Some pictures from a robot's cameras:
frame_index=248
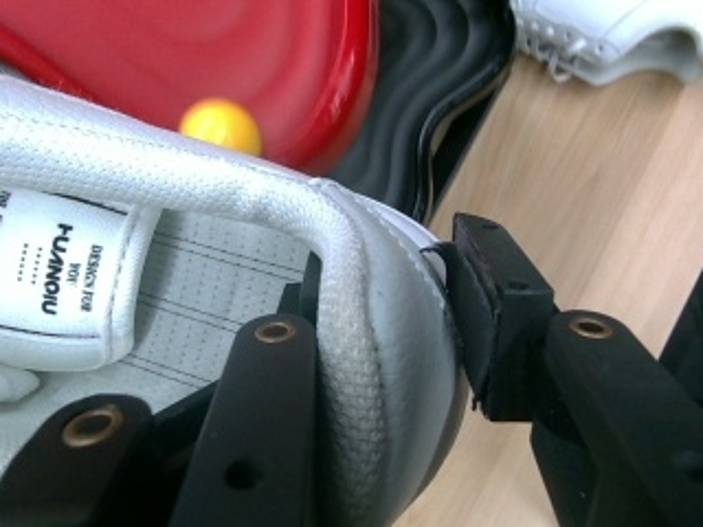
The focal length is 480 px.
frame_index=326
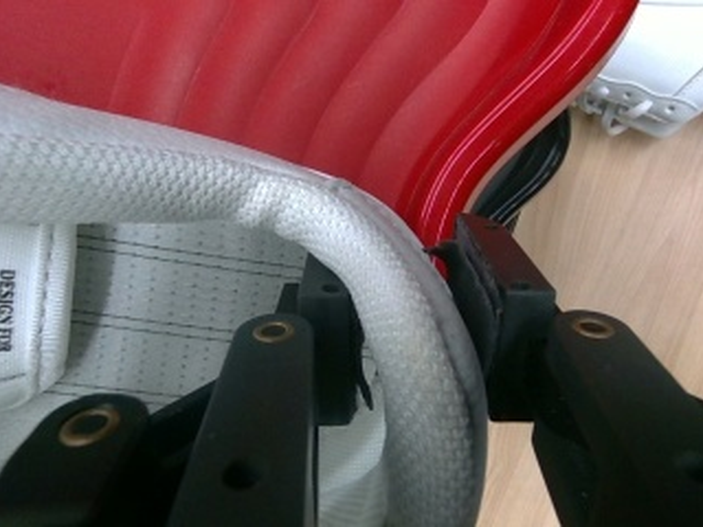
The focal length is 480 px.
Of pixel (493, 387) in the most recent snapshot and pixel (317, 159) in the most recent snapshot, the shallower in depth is pixel (493, 387) in the most recent snapshot.
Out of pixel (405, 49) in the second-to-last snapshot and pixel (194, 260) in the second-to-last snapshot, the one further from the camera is pixel (405, 49) in the second-to-last snapshot.
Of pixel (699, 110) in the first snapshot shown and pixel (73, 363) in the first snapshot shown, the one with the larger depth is pixel (699, 110) in the first snapshot shown.
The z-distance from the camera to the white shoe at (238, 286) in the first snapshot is 159 mm.
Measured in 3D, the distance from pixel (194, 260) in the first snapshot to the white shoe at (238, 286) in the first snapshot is 16 mm.
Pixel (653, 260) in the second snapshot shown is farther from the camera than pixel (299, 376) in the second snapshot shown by 336 mm.
